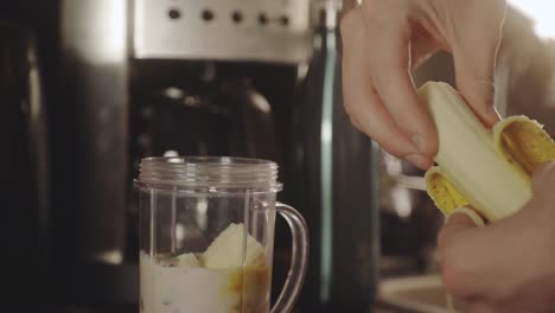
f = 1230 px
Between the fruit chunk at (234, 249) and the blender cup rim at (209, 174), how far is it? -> 48 millimeters
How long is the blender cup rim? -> 83 millimeters
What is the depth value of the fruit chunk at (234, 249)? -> 743 millimeters
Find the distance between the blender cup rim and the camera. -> 745 millimeters
